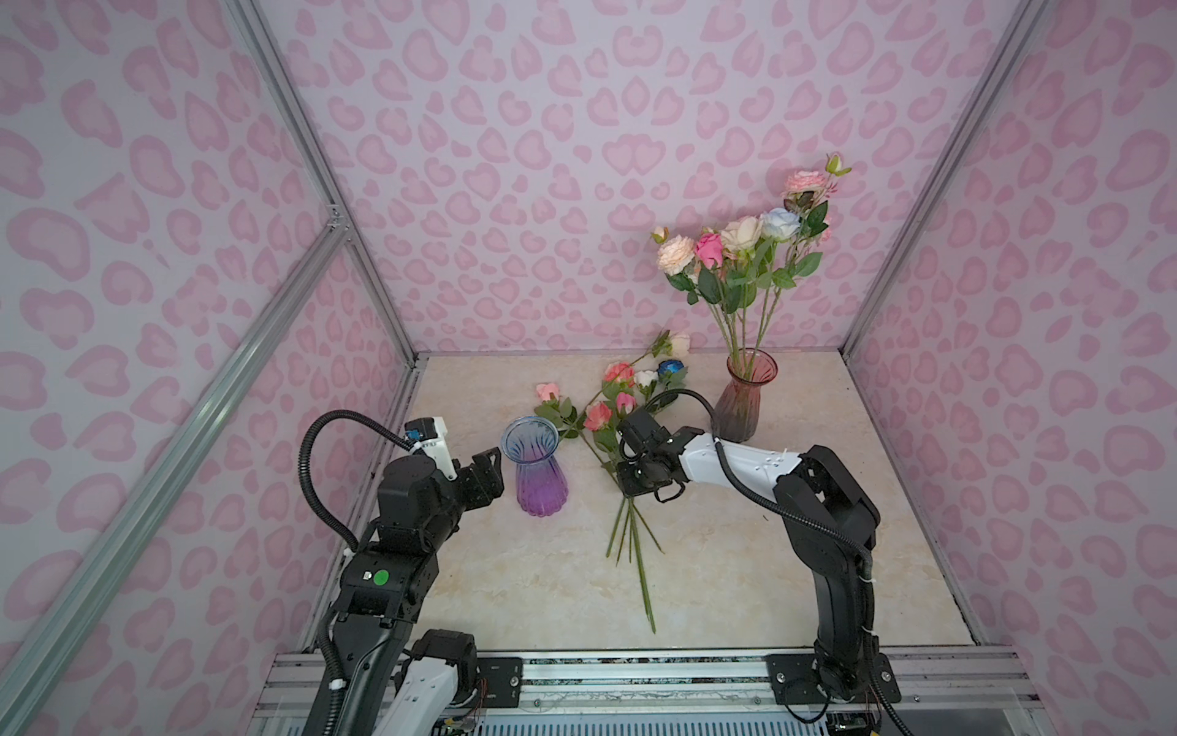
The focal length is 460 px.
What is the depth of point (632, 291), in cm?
112.7
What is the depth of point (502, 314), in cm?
117.8
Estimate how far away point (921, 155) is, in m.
0.883
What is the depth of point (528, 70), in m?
0.787
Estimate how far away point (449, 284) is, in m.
1.107
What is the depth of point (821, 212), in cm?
81.3
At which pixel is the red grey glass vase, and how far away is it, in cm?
(735, 410), 98.6 cm
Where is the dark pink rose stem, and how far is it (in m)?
(709, 250), 0.774 m
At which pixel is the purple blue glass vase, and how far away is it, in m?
(530, 441), 0.850 m
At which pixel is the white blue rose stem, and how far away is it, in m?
(783, 226), 0.799 m
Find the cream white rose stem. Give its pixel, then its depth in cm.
(740, 235), 79.5 cm
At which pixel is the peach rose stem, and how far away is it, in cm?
(675, 254), 78.9 cm
